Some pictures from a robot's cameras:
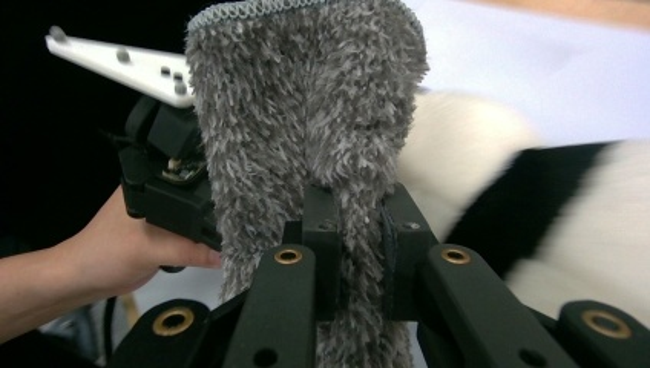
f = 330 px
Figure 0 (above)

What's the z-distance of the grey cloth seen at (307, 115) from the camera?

9.6 centimeters

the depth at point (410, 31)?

9.2 centimeters

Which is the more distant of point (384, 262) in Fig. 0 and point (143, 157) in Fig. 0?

point (143, 157) in Fig. 0

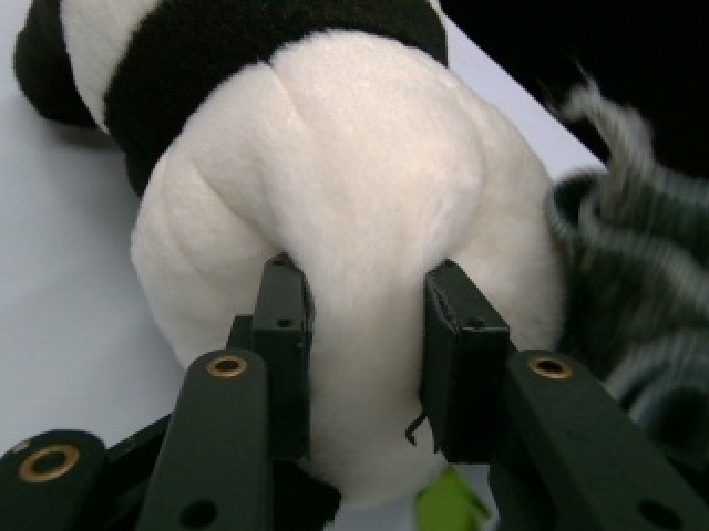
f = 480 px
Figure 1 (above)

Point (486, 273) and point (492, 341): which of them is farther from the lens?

point (486, 273)

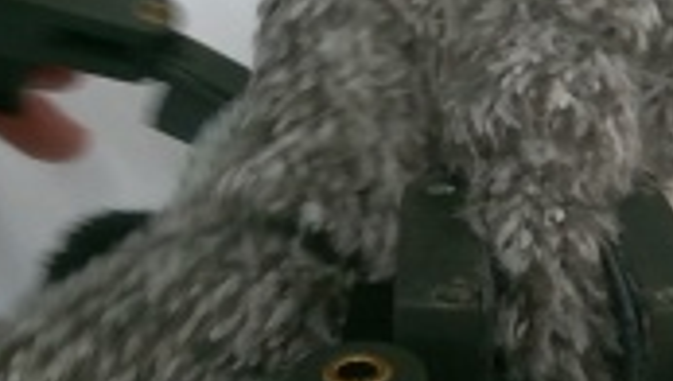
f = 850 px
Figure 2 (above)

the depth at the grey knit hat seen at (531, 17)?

10.1 centimeters

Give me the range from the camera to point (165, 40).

18.2 centimeters

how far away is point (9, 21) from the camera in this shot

17.3 centimeters

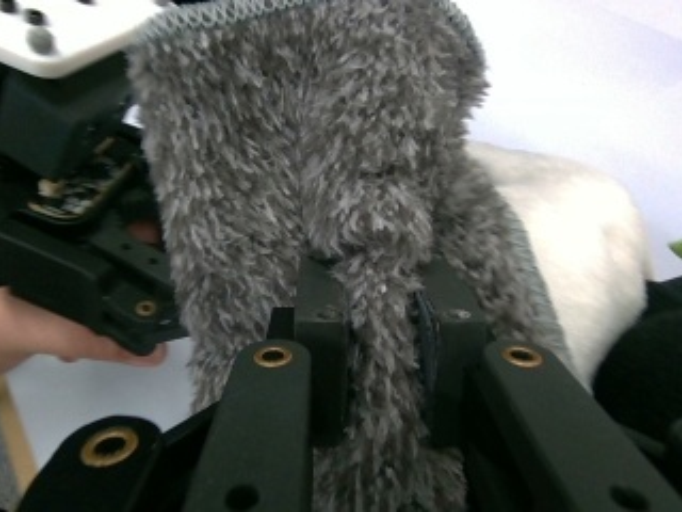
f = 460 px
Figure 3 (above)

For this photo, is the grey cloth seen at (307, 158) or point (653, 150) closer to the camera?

the grey cloth seen at (307, 158)

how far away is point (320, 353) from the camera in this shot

7.7 centimeters

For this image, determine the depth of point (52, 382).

28.7 centimeters

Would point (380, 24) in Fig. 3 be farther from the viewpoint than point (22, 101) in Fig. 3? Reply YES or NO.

NO

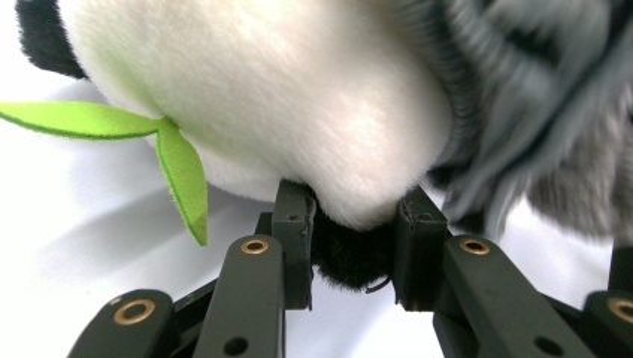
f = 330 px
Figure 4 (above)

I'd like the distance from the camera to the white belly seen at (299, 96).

9.2 centimeters

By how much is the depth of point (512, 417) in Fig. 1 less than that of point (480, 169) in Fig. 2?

2.3 centimeters

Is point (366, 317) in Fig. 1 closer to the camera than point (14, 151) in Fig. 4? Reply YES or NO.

YES

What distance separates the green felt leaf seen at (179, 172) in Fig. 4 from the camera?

9.1 centimeters

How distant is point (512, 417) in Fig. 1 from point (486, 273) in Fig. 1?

4.3 centimeters

